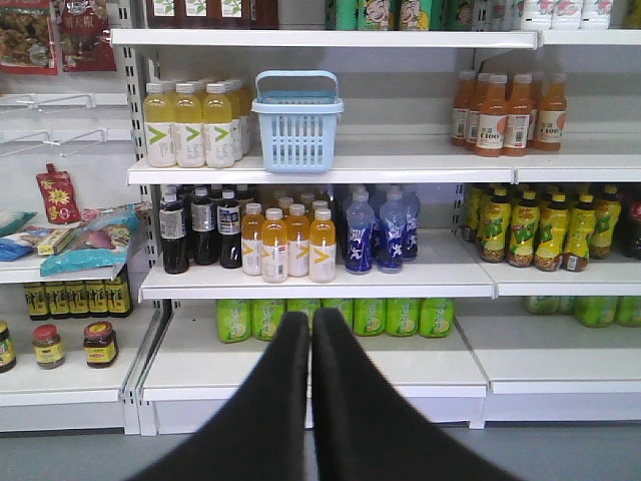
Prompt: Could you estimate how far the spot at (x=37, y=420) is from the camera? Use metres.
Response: 1.27

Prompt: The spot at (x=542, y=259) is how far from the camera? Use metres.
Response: 1.30

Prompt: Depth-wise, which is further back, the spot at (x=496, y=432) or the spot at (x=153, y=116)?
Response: spot at (x=496, y=432)

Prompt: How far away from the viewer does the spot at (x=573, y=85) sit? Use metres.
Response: 1.42

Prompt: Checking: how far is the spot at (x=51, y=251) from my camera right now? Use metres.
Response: 1.23

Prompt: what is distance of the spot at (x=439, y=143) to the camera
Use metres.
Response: 1.40

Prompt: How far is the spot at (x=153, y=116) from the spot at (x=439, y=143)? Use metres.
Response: 0.77

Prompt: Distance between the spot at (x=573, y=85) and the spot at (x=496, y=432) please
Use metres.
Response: 0.99

